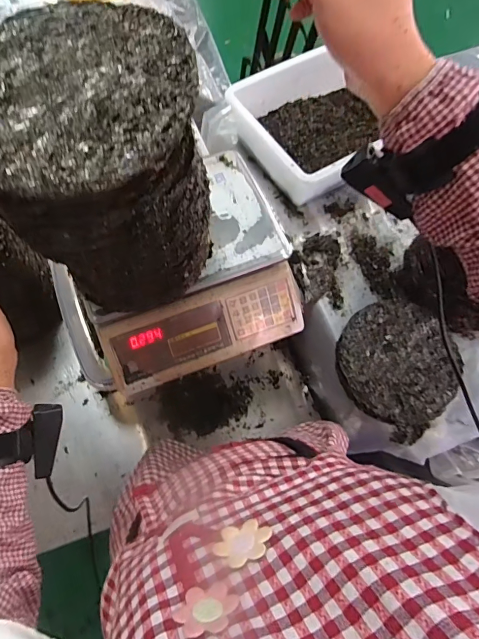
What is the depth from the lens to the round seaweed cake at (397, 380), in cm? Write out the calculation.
Edge pixels: (348, 320), (445, 409)
True size parallel to the image plane ≈ 22.3 cm
Size in pixels = √((445 − 348)² + (409 − 320)²) = 132 px
Focal length ≈ 390 px
Depth = focal length × true size / size in pixels = 390 × 22.3 / 132 = 65.9 cm
